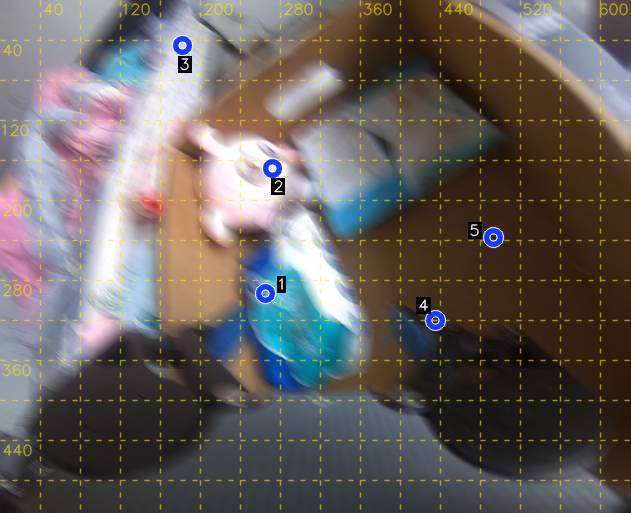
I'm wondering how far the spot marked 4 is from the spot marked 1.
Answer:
Roughly 13.0 cm.
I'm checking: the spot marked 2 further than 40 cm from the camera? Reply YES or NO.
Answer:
NO
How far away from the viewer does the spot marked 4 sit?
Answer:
Roughly 19.8 cm.
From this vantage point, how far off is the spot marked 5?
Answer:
It's 19.0 cm away.
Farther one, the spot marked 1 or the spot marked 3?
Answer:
the spot marked 3
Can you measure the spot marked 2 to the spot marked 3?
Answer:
It's about 119.7 cm.
